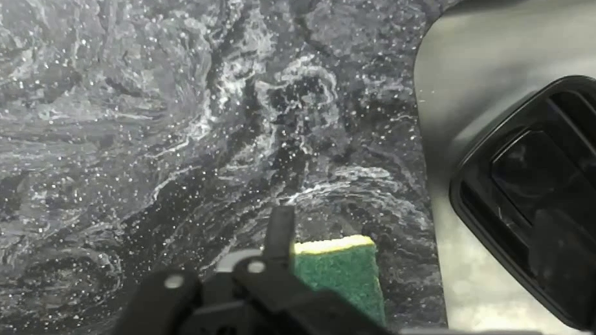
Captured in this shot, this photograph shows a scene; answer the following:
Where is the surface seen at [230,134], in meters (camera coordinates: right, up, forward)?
(-0.038, 0.019, 0.272)

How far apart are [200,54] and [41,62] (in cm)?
8.4

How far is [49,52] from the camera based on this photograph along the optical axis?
0.26 m

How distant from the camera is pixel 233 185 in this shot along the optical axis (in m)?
0.28

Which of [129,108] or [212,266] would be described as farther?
[212,266]

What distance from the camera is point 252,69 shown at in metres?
0.26

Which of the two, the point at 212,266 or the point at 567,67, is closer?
the point at 212,266

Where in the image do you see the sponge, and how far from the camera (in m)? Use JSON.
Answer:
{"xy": [340, 273], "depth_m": 0.276}

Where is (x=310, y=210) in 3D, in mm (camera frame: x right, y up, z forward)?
(8, -26, 285)

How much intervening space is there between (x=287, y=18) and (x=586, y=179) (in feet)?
1.07

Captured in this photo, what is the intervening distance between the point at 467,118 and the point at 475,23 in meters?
0.08

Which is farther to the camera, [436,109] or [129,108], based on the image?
[436,109]

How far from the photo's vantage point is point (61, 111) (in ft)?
0.89

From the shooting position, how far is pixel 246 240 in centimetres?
29.3

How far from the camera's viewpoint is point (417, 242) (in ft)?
0.95

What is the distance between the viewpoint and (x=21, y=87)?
26.7 centimetres

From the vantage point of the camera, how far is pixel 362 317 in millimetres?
91

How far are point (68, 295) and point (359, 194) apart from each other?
19.3 centimetres
